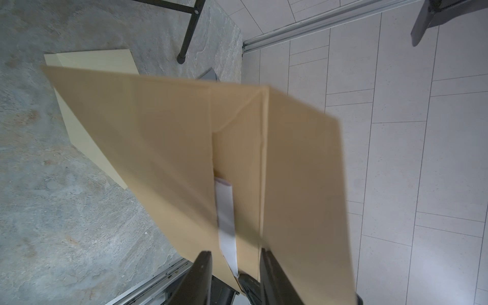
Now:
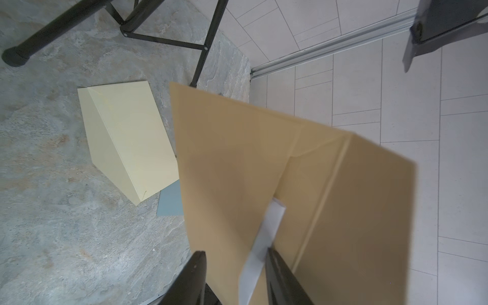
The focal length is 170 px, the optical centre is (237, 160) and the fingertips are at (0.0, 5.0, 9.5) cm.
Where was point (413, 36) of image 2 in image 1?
[430, 3]
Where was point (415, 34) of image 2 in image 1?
[434, 1]
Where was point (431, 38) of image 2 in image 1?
[448, 6]
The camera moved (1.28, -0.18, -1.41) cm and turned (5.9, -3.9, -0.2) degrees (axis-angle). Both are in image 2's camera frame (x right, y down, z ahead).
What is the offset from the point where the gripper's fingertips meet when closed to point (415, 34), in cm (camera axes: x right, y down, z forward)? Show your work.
Same point in image 1: (434, 1)
Lens distortion: small
Corrected for the turn = (434, 1) rotated by (-5.9, 3.9, 0.2) degrees = (444, 21)
Disparity in x = 444 − 415 = 29 px
Pixels from centre = 444 − 237 = 207 px
Depth = (focal length × move right − pixels from centre × move ahead) ÷ disparity = (170 × 1.28 − 207 × (-1.41)) ÷ 29 = (217.6 − (-291.87)) ÷ 29 = 509.47 ÷ 29 = 17.6 cm
Right of the camera ≈ 18.5 cm
Down from the camera ≈ -12.1 cm
From the fingertips = (right, down, depth) − fingertips = (18.5, -12.1, 17.6) − (0.0, 5.0, 9.5) = (18.5, -17.1, 8.1) cm
Between the fingers? no
